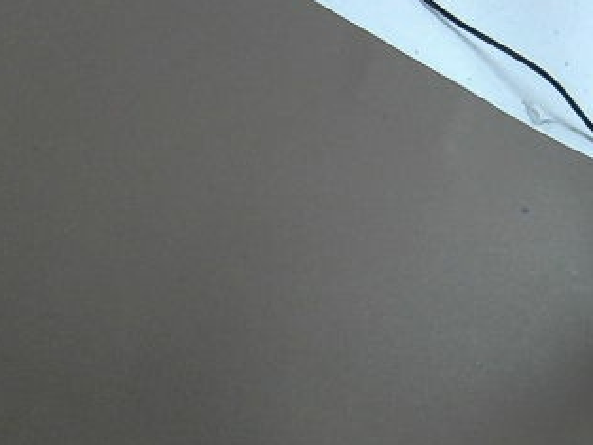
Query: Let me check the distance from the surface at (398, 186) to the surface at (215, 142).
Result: The distance is about 67mm.
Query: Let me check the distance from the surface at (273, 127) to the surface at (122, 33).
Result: The distance is about 59mm.
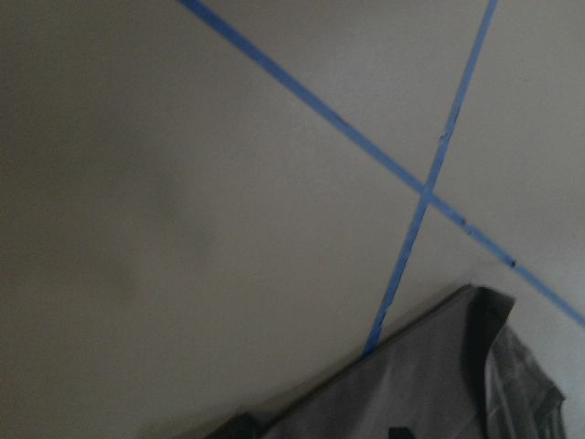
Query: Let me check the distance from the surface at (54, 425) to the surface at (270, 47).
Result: The distance is about 240mm.
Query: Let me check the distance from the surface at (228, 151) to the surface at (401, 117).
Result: The distance is about 138mm.
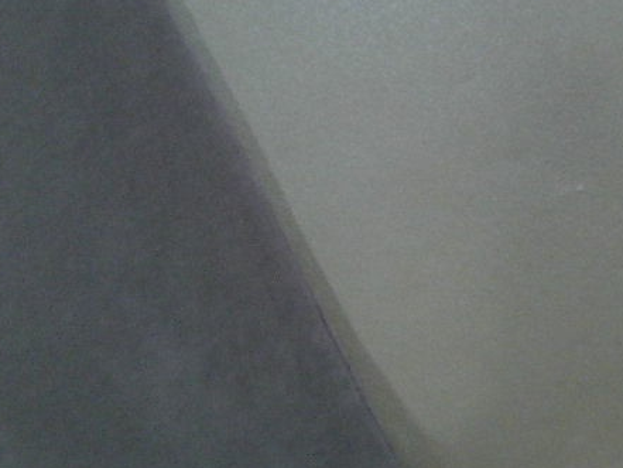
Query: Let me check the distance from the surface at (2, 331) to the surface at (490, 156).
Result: The distance is about 141mm.
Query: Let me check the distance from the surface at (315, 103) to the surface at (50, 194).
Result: The distance is about 79mm.
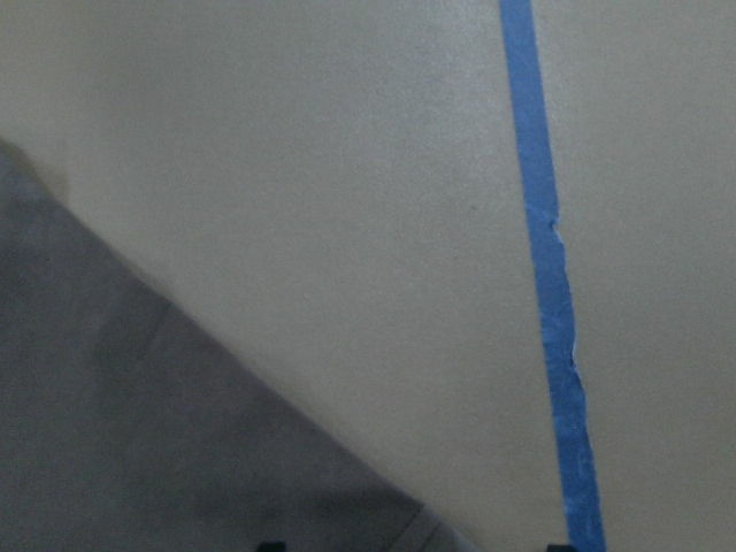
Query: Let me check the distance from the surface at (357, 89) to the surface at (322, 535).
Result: The distance is about 140mm.
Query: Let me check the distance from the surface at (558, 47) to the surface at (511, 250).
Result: The distance is about 69mm.
